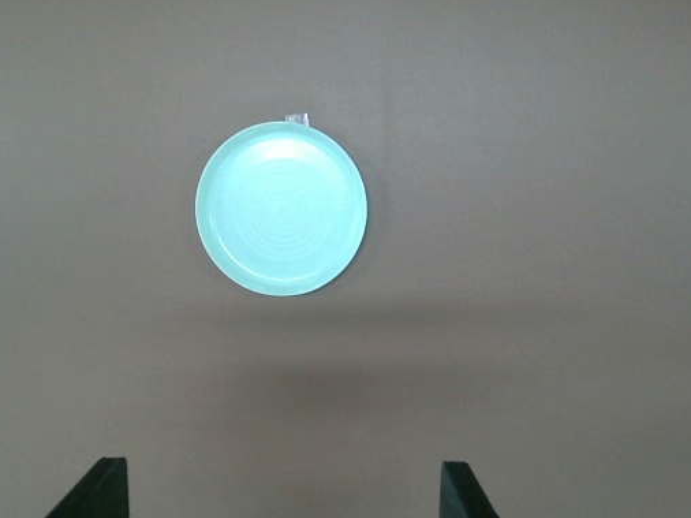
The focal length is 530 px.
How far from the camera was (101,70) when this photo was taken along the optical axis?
1.861 feet

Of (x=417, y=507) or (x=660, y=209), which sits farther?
(x=417, y=507)

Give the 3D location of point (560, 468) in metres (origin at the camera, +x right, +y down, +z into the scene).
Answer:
(0.248, 0.242, 0.614)

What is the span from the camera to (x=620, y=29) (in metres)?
0.54

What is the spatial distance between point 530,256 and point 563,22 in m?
0.24

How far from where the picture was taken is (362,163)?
0.57 m

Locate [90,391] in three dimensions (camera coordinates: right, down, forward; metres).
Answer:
(-0.310, 0.161, 0.623)

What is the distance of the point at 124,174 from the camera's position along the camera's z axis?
22.97 inches

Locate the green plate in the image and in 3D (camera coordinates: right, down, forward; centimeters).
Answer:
(281, 211), at (-7.0, -5.2, 58.1)

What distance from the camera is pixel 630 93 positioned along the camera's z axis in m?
0.55

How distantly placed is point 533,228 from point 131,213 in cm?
44.3

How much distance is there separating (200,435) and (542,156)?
0.50 m

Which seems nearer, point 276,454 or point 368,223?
point 368,223

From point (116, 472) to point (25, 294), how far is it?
569 mm

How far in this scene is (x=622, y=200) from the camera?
56.9 cm

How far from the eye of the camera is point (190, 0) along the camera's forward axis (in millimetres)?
554

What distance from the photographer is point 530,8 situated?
0.54 m

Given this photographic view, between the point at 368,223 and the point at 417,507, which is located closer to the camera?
the point at 368,223
